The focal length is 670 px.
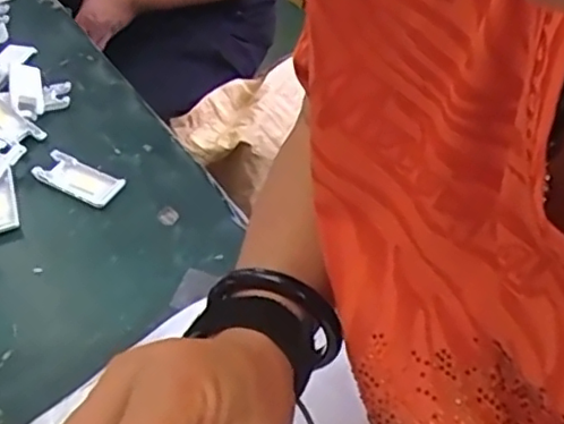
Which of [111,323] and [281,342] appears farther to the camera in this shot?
[111,323]

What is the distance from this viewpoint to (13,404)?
0.56m

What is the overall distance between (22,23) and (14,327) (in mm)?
532

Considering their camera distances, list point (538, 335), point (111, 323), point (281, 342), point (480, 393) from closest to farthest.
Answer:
point (538, 335), point (480, 393), point (281, 342), point (111, 323)

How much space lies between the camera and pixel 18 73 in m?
0.85

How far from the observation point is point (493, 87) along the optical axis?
0.23m

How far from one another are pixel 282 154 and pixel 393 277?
0.544 feet

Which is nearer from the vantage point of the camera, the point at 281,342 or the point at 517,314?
the point at 517,314

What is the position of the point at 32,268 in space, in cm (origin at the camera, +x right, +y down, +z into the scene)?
(-24.6, 5.4, 66.5)

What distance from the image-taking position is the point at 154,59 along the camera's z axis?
114.4cm

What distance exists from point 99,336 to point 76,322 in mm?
34

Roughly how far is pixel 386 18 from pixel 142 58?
945 mm

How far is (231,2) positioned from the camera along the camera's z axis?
1197mm

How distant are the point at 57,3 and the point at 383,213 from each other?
897mm

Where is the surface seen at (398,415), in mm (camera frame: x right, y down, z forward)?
(45, 78, 272)

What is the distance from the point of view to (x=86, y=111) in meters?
0.82

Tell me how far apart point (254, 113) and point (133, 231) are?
0.44m

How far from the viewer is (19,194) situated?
729 millimetres

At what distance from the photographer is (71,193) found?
726 millimetres

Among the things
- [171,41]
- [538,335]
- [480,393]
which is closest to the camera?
[538,335]

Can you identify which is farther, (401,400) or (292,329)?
(292,329)

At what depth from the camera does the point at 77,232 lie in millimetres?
693

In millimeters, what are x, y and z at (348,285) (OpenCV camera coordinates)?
(28, 30, 286)
